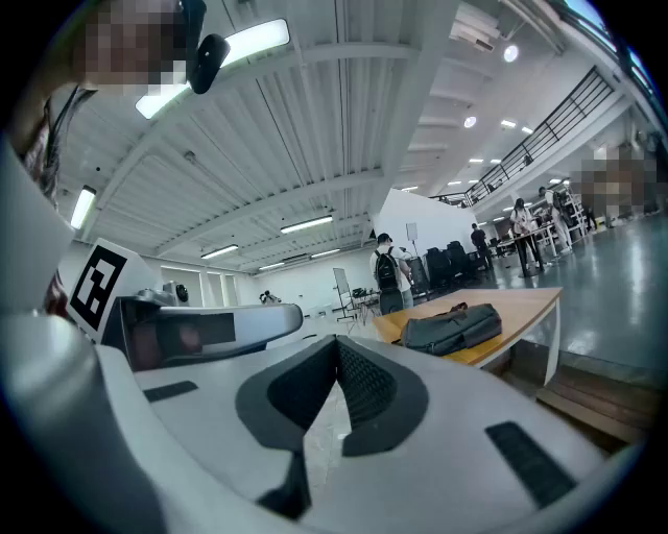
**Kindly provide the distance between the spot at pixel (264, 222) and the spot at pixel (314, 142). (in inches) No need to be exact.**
93 in

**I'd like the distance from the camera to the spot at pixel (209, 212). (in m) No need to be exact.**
2.48 m

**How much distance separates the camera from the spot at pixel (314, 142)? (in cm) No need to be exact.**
178 cm

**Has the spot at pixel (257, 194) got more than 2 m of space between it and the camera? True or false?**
true

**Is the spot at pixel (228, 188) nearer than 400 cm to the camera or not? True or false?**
true

